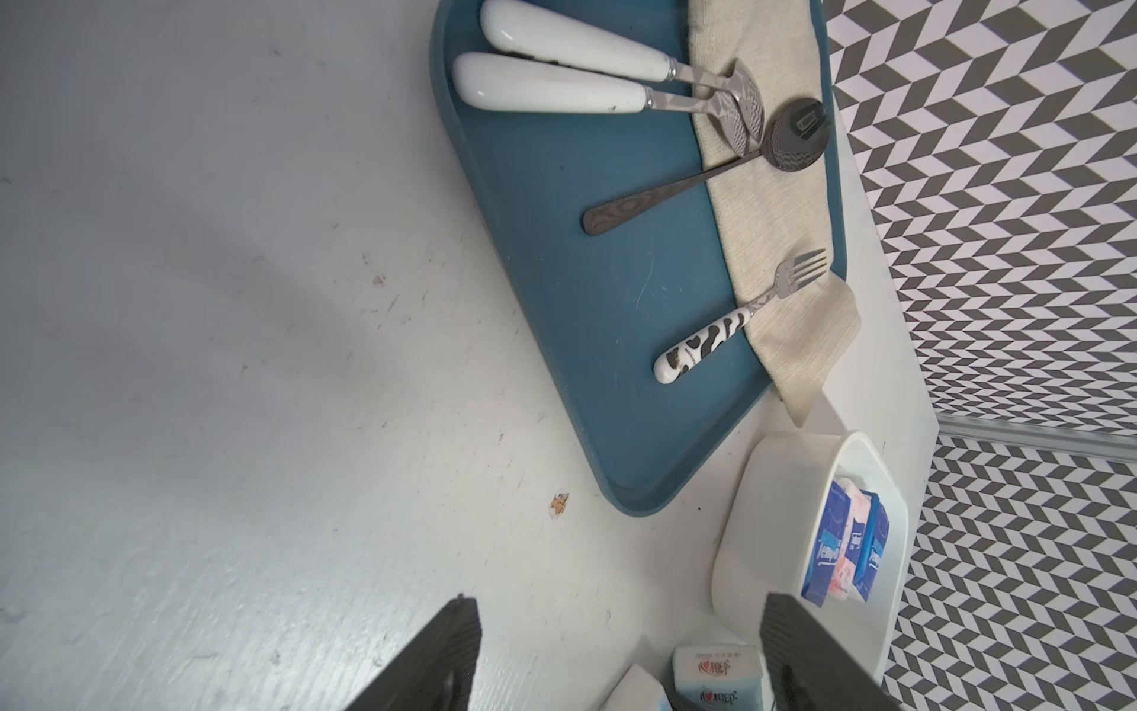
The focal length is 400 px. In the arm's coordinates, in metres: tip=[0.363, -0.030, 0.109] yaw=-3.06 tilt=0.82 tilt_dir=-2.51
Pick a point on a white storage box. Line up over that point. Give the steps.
White storage box: at (755, 537)
Where the gripper would land: (444, 493)
Error right in the image ≈ 0.188 m
Error up in the image ≈ -0.062 m
Image right, in the arm's axes = (cos(yaw), sin(yaw)) = (cos(-3.06), sin(-3.06)) = (-0.997, -0.082)
Image up, in the arm's axes = (-sin(yaw), cos(yaw)) = (0.082, -0.997)
Move = error right × image right + error up × image up = 0.188 × (-0.997, -0.082) + (-0.062) × (0.082, -0.997) = (-0.193, 0.046) m
Target = tip + move = (0.363, -0.030) + (-0.193, 0.046) = (0.170, 0.016) m
Distance to move = √((-0.193)² + 0.046²) = 0.198 m
Already lined up (within 0.02 m)? 0.198 ≥ 0.02, so no
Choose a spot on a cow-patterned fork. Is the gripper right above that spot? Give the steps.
Cow-patterned fork: at (799, 270)
Where the gripper would land: (444, 493)
Error right in the image ≈ 0.259 m
Error up in the image ≈ 0.107 m
Image right, in the arm's axes = (cos(yaw), sin(yaw)) = (cos(-3.06), sin(-3.06)) = (-0.997, -0.082)
Image up, in the arm's axes = (-sin(yaw), cos(yaw)) = (0.082, -0.997)
Move = error right × image right + error up × image up = 0.259 × (-0.997, -0.082) + 0.107 × (0.082, -0.997) = (-0.249, -0.128) m
Target = tip + move = (0.363, -0.030) + (-0.249, -0.128) = (0.114, -0.158) m
Distance to move = √((-0.249)² + (-0.128)²) = 0.280 m
Lined up (within 0.02 m)? 0.280 ≥ 0.02, so no
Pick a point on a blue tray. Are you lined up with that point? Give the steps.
Blue tray: at (613, 294)
Where the gripper would land: (444, 493)
Error right in the image ≈ 0.087 m
Error up in the image ≈ 0.080 m
Image right, in the arm's axes = (cos(yaw), sin(yaw)) = (cos(-3.06), sin(-3.06)) = (-0.997, -0.082)
Image up, in the arm's axes = (-sin(yaw), cos(yaw)) = (0.082, -0.997)
Move = error right × image right + error up × image up = 0.087 × (-0.997, -0.082) + 0.080 × (0.082, -0.997) = (-0.080, -0.087) m
Target = tip + move = (0.363, -0.030) + (-0.080, -0.087) = (0.283, -0.117) m
Distance to move = √((-0.080)² + (-0.087)²) = 0.118 m
Lined up (within 0.02 m)? 0.118 ≥ 0.02, so no
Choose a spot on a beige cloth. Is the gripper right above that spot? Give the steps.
Beige cloth: at (771, 205)
Where the gripper would land: (444, 493)
Error right in the image ≈ 0.220 m
Error up in the image ≈ 0.145 m
Image right, in the arm's axes = (cos(yaw), sin(yaw)) = (cos(-3.06), sin(-3.06)) = (-0.997, -0.082)
Image up, in the arm's axes = (-sin(yaw), cos(yaw)) = (0.082, -0.997)
Move = error right × image right + error up × image up = 0.220 × (-0.997, -0.082) + 0.145 × (0.082, -0.997) = (-0.207, -0.163) m
Target = tip + move = (0.363, -0.030) + (-0.207, -0.163) = (0.156, -0.193) m
Distance to move = √((-0.207)² + (-0.163)²) = 0.263 m
Lined up (within 0.02 m)? 0.263 ≥ 0.02, so no
